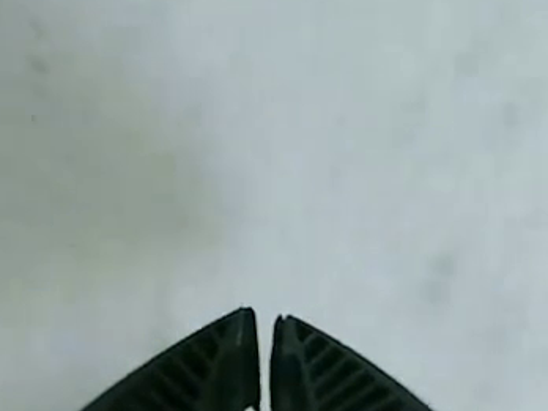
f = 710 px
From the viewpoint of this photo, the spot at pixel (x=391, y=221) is 6 inches away.
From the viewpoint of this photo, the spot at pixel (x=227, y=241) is 6 inches away.
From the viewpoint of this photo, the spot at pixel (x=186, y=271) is 6 inches away.
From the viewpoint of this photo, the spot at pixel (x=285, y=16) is 6 inches away.
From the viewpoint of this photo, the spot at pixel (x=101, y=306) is 6 inches away.
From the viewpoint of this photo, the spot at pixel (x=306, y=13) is 6 inches away.
